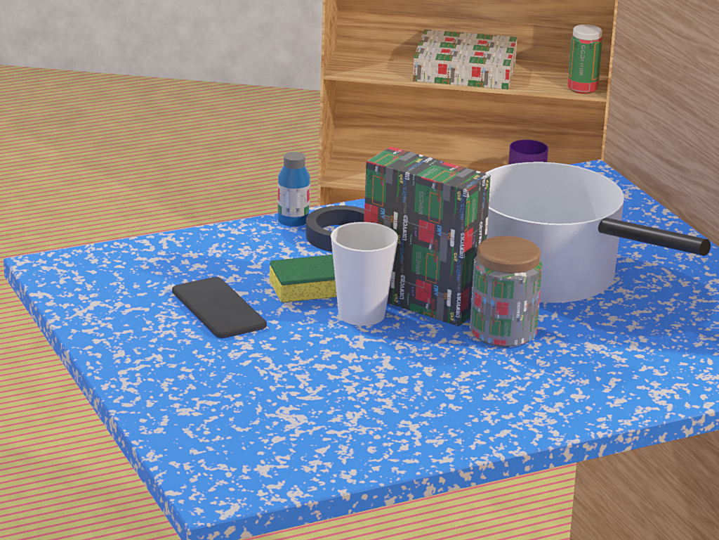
* **the jar near (505,291) camera range:** 2.65 m
* **range to the cup near (363,271):** 2.68 m
* **the surface at (608,209) depth from viewpoint:** 2.89 m
* **the surface at (336,29) range from camera:** 4.72 m
* **depth at the surface at (548,299):** 2.80 m
* **the sponge near (303,278) camera range:** 2.77 m
